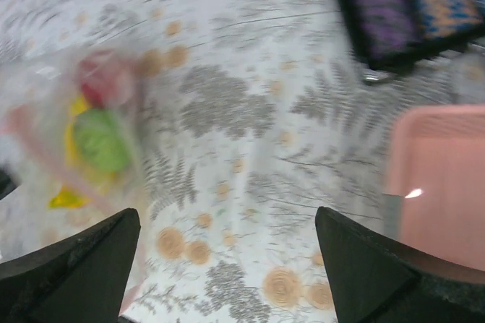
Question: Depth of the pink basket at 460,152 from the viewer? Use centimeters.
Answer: ~27.9 cm

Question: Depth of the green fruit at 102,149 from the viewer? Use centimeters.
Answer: ~34.1 cm

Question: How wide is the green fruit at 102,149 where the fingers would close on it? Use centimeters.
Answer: ~5.0 cm

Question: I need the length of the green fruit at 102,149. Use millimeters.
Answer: ~74 mm

